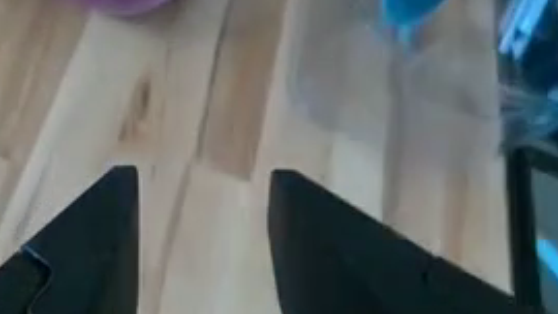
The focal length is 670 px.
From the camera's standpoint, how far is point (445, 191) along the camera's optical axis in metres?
0.487

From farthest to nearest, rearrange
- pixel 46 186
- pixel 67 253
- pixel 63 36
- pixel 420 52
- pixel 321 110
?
pixel 420 52 > pixel 321 110 > pixel 63 36 > pixel 46 186 > pixel 67 253

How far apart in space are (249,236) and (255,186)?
33 mm

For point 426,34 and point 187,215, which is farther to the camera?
point 426,34

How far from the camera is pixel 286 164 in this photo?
44.4cm

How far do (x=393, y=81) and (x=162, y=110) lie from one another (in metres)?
0.185

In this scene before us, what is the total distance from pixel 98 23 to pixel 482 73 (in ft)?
1.009

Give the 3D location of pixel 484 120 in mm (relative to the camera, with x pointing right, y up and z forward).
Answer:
(150, 29, 535)

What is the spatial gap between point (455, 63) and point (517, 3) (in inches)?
3.41

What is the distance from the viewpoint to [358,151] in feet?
1.551

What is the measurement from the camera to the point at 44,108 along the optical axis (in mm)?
387

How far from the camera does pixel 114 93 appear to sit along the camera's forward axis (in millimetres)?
412

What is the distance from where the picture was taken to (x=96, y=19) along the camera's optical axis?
1.416ft

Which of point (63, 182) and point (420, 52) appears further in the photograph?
point (420, 52)

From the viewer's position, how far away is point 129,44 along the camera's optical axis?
1.423 feet

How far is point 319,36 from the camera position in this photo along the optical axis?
0.507 meters

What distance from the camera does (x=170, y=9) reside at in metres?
0.461

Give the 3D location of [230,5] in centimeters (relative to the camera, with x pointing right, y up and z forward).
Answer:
(-3.6, 11.2, 48.6)

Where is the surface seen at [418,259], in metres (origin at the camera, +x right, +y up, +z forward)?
(0.015, -0.011, 0.081)

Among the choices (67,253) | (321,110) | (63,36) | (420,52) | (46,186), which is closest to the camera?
(67,253)

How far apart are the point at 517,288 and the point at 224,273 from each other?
201mm

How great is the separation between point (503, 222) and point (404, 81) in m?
0.118
